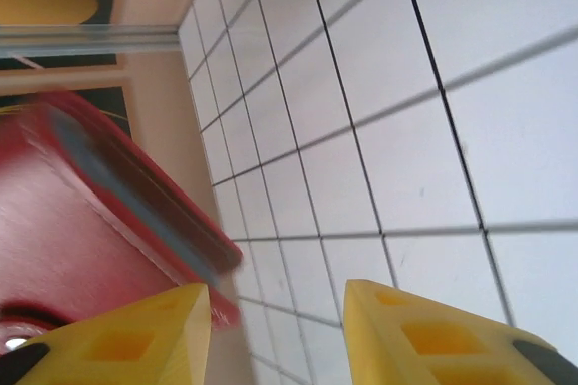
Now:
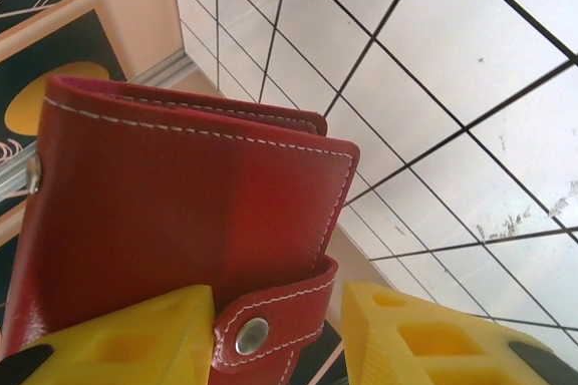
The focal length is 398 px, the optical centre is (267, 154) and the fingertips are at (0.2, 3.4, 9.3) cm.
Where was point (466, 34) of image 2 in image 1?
[421, 167]
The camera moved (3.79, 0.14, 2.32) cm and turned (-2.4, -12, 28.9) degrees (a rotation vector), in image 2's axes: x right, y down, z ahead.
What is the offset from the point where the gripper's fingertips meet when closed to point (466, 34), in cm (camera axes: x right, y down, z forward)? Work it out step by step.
In image 1: (421, 167)
Lens distortion: small
Corrected for the turn = (421, 167) rotated by (2.4, 12, -28.9) degrees = (505, 44)
Shift in x = 505 − 466 = 39 px
Pixels from centre = 505 − 267 = 238 px
Depth = (focal length × move right − pixels from centre × move ahead) ÷ shift = (398 × 3.79 − 238 × 2.32) ÷ 39 = (1508.42 − 552.16) ÷ 39 = 956.26 ÷ 39 = 24.5 cm
Right of the camera = (x − centre x) × depth ÷ focal length = (466 − 267) × 24.5 ÷ 398 = 12.2 cm
Down from the camera = (y − centre y) × depth ÷ focal length = (34 − 154) × 24.5 ÷ 398 = -7.4 cm
Offset = (right, down, depth) − fingertips = (12.2, -7.4, 24.5) − (0.2, 3.4, 9.3) = (12.0, -10.8, 15.2) cm
Would closing now pinch that exact spot? no
